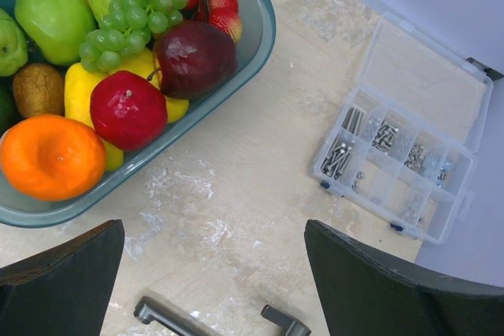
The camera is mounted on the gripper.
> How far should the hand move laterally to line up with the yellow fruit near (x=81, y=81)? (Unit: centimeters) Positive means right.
-14.1
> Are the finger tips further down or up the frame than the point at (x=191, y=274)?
up
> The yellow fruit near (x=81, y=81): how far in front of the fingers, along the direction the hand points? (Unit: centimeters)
21.0
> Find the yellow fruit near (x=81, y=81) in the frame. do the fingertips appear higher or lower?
lower
